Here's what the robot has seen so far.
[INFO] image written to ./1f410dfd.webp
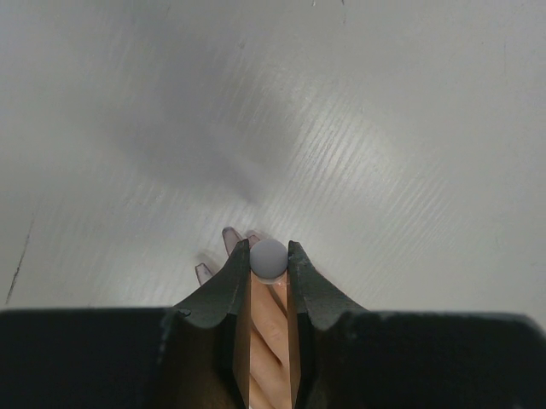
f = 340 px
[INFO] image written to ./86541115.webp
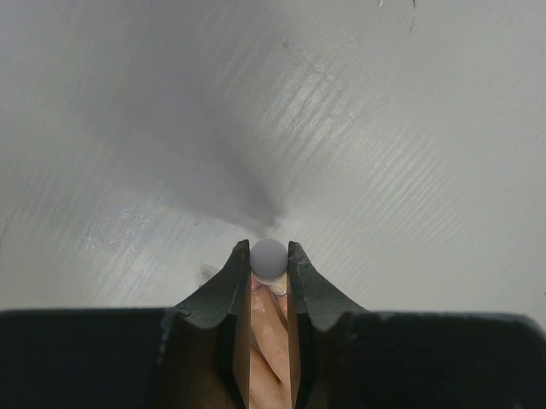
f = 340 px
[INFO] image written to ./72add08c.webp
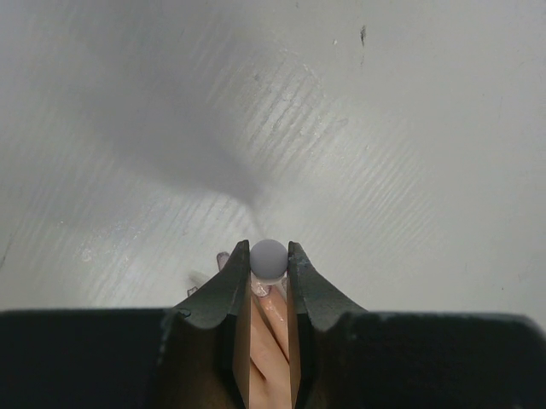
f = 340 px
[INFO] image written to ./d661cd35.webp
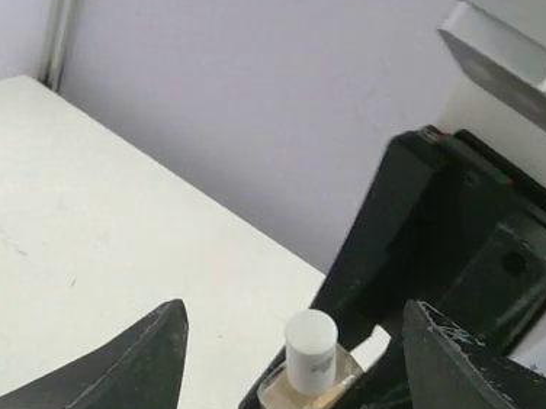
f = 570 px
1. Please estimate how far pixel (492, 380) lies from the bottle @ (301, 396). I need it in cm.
10.8 cm
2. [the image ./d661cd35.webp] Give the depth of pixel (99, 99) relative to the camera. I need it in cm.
92.8 cm
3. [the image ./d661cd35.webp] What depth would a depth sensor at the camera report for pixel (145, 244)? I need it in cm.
71.9 cm
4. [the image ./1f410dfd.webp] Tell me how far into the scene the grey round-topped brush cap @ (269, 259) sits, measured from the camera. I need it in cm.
13.0 cm
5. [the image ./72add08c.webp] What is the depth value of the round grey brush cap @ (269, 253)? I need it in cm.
13.2 cm
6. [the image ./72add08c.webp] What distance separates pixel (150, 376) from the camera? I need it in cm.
3.1 cm
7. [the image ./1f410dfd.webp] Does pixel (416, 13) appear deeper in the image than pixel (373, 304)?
no
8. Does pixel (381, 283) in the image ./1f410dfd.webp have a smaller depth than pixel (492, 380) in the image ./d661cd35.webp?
no
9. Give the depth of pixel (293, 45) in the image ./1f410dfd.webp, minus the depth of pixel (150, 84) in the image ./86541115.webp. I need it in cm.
3.3 cm
